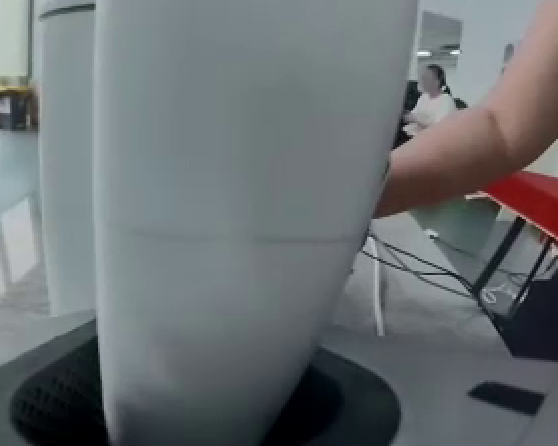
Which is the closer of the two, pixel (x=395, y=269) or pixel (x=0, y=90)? Pixel (x=395, y=269)
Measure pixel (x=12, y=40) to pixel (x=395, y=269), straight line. 192.3 inches
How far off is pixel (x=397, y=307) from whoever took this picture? 14.8 inches
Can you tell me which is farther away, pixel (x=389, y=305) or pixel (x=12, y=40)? Pixel (x=12, y=40)
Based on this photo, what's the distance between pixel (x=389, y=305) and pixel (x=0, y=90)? 172.3 inches
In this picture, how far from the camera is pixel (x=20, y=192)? 67.1 inches
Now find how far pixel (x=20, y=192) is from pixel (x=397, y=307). 96.5 inches
